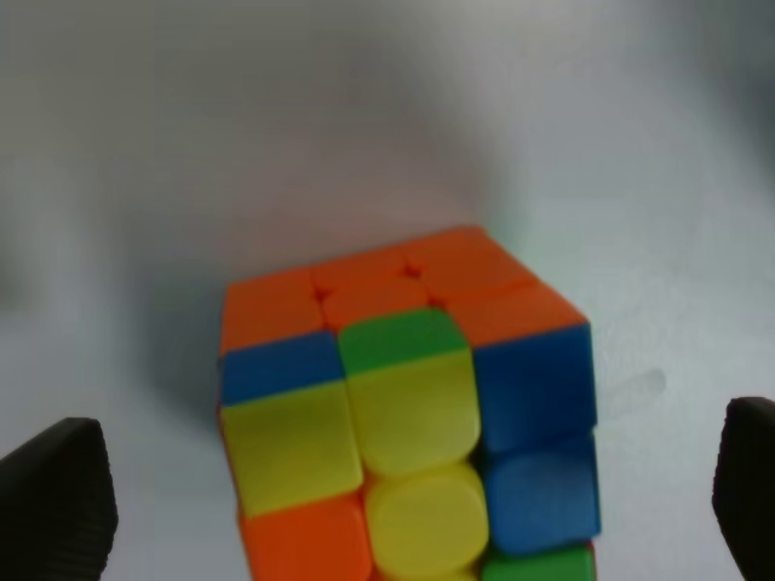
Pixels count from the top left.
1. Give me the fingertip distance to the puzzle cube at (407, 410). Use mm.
16 mm.
